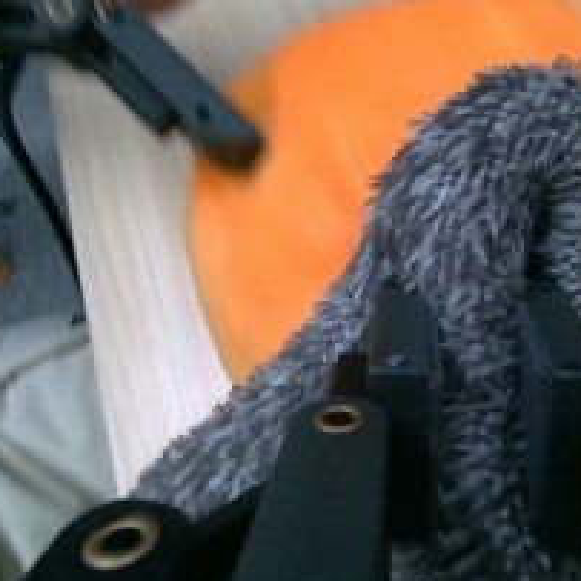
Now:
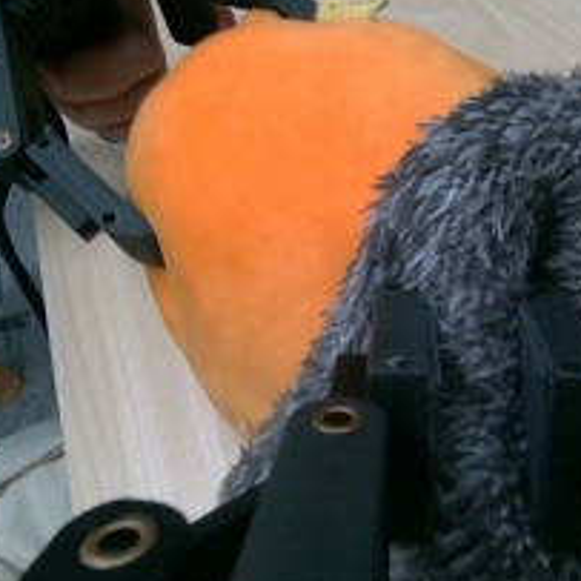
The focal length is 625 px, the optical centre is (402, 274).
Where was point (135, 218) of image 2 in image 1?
moved
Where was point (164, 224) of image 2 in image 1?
moved
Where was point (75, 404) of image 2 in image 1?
[103, 307]
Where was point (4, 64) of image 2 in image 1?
out of view
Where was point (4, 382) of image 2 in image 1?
out of view
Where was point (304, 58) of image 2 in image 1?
moved
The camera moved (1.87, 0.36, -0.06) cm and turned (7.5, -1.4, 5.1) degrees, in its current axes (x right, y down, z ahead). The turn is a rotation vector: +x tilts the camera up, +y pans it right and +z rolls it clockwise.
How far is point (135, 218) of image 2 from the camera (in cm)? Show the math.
In image 1: it moved, so can't triangulate
Depth ≈ 15.2 cm
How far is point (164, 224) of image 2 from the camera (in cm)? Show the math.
In image 1: it moved, so can't triangulate
Depth ≈ 14.7 cm
